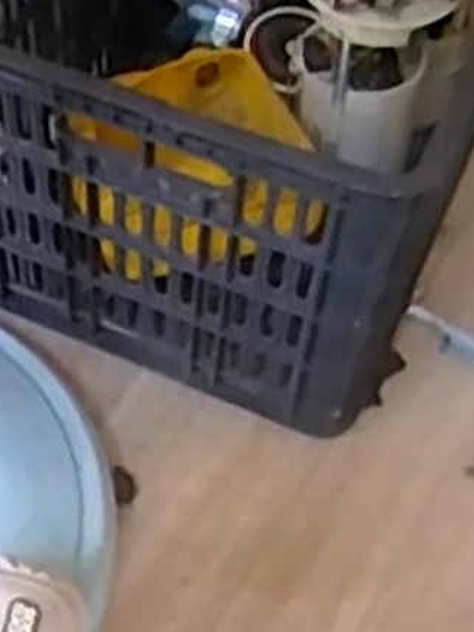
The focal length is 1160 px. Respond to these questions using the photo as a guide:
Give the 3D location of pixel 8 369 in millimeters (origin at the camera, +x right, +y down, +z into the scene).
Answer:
(-162, 38, 809)

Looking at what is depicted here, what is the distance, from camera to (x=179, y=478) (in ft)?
2.649

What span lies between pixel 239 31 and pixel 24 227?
299mm

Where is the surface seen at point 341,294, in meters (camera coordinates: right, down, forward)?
(0.062, -0.013, 0.715)

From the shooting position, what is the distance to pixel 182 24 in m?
1.023

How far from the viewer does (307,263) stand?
2.301ft

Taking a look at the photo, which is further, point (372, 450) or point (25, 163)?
point (372, 450)

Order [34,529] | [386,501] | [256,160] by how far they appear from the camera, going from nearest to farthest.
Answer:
[256,160] → [34,529] → [386,501]

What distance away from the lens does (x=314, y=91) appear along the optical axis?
87.0cm

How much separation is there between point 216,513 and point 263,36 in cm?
42.8

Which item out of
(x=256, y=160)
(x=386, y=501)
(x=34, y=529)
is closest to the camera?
(x=256, y=160)

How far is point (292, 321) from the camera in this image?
78.0 centimetres

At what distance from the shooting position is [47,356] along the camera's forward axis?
2.851 ft

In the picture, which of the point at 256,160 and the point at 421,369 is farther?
the point at 421,369

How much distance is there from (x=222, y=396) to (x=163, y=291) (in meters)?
0.097

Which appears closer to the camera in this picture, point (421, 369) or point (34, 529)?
point (34, 529)

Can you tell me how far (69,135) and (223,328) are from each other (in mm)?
176

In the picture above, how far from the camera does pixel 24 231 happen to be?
31.66 inches

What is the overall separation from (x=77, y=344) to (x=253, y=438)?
0.150 metres

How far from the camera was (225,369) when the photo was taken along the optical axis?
841 mm

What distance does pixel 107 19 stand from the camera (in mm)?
966

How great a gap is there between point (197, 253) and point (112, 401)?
0.152 meters

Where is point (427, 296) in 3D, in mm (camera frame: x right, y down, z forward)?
(145, -16, 912)
